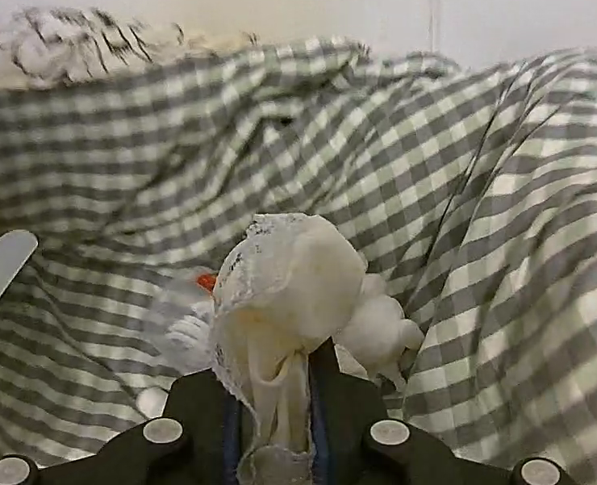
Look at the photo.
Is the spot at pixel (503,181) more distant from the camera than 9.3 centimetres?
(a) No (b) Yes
b

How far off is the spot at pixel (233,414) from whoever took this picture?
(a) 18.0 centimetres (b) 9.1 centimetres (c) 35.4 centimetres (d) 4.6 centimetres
b

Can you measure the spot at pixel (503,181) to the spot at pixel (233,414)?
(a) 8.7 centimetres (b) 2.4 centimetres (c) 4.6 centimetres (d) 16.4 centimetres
d

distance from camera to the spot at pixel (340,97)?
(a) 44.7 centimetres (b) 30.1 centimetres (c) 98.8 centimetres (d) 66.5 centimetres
b

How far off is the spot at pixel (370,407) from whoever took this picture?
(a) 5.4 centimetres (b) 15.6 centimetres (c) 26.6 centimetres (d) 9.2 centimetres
d

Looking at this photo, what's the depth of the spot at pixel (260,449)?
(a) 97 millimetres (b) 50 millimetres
a

